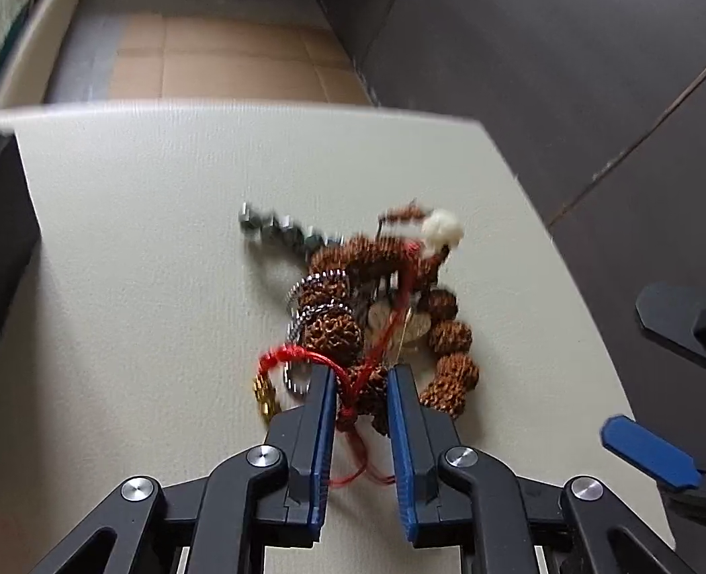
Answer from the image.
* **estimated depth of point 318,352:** 130 mm
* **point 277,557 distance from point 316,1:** 1631 mm
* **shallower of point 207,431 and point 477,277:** point 207,431
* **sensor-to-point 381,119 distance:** 260 mm
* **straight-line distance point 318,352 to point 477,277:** 126 mm
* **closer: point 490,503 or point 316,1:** point 490,503
